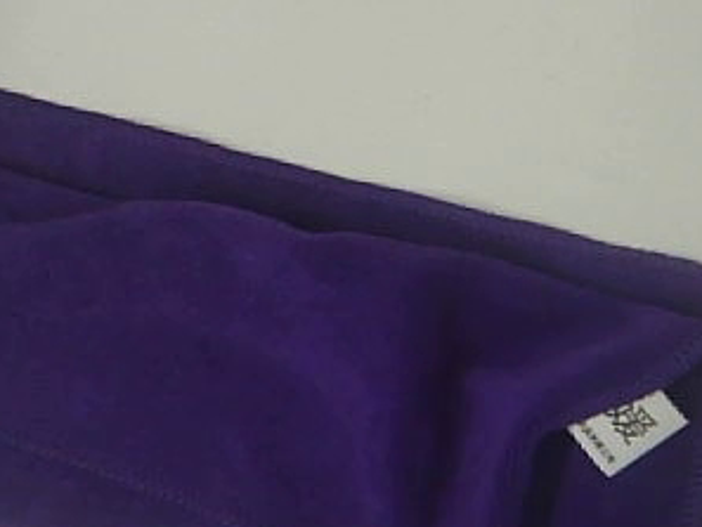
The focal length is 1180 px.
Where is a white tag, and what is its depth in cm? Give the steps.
Position in the image: (641, 431)
Edge pixels: (587, 455), (667, 399)
Span in the image = √((667 - 587)² + (455 - 399)²) = 98 px
Actual span ≈ 2.4 cm
Distance = focal length × actual span / span in the image = 1180 × 2.4 / 98 = 28.9 cm
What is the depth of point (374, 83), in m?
0.32
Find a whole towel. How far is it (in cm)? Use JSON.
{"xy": [178, 355], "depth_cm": 32.0}
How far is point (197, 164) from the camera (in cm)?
32.7
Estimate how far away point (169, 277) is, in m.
0.32
